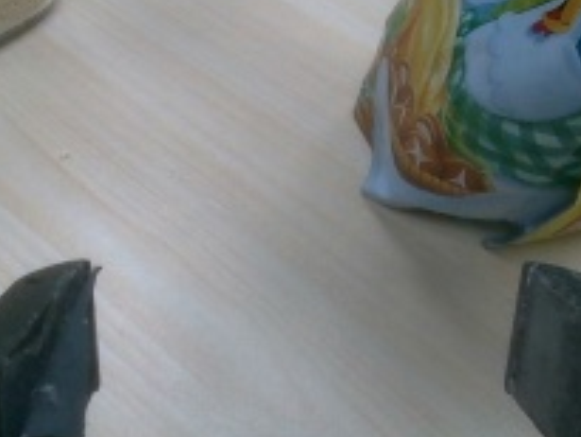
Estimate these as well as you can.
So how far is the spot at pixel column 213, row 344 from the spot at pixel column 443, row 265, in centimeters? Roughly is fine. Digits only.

7

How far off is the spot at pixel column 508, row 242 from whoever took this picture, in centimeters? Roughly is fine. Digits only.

19

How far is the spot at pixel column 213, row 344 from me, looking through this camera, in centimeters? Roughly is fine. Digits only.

16

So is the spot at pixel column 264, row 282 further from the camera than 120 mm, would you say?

Yes

